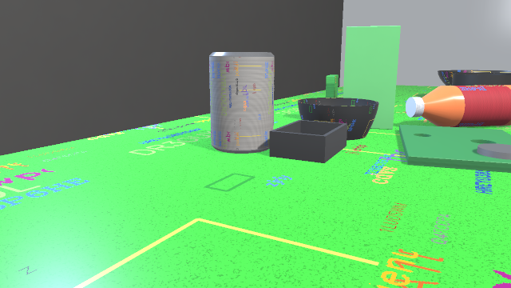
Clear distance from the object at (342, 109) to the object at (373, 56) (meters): 0.007 meters
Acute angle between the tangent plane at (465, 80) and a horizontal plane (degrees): 90°
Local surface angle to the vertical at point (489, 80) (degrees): 0°
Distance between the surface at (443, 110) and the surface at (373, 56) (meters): 0.131 meters
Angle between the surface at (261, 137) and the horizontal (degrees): 90°
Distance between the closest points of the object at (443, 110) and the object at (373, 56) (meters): 0.019 meters
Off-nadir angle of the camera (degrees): 78°
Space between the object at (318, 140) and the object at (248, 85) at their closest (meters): 0.011 meters
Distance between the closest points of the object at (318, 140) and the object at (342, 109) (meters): 0.017 meters
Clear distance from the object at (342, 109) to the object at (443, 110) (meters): 0.076 meters
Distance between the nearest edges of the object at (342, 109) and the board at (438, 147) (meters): 0.038 meters
